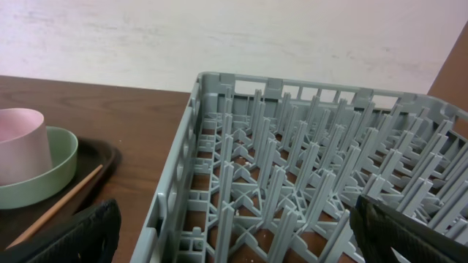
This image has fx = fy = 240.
[request] How far past the fingertips, in the pointing direction, is the pink cup?
(A) 0.048 m
(B) 0.028 m
(C) 0.082 m
(D) 0.142 m
[reply] D
[request] Camera view: the pink cup left or right of the gripper?
(A) right
(B) left
[reply] B
